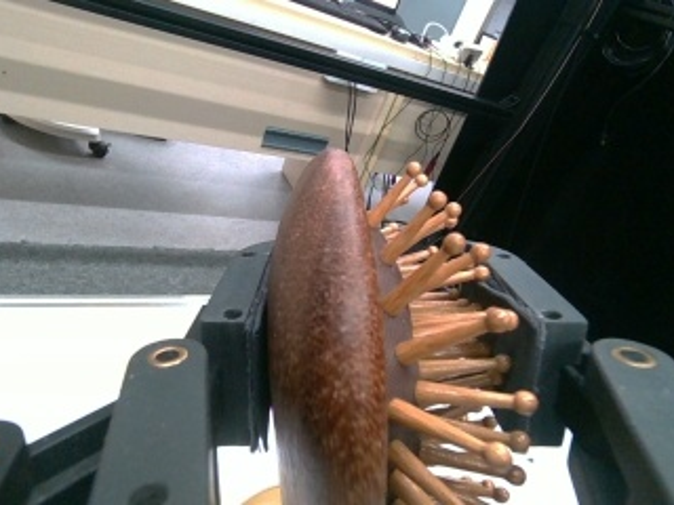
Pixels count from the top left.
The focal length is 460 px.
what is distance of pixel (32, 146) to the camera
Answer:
approximately 156.7 cm
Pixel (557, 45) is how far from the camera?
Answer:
approximately 114.4 cm
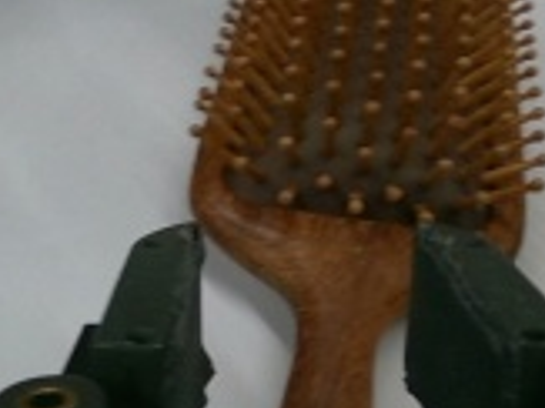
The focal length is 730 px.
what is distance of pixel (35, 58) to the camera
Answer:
approximately 23.0 cm
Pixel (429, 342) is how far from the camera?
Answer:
approximately 9.2 cm
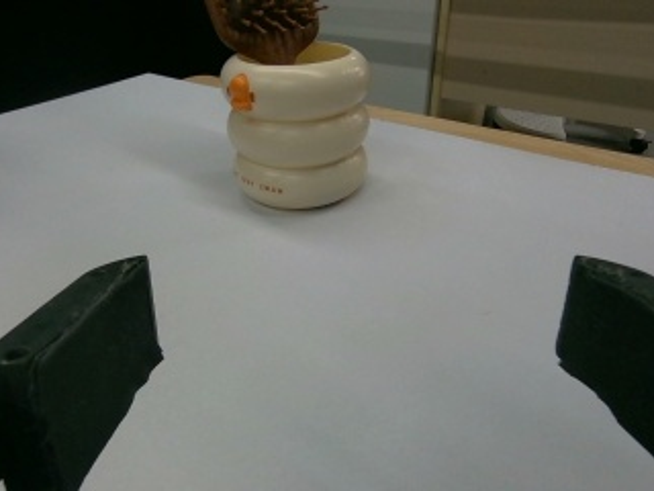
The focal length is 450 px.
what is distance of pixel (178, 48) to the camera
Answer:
approximately 105.5 cm
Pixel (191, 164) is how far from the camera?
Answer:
approximately 39.3 cm
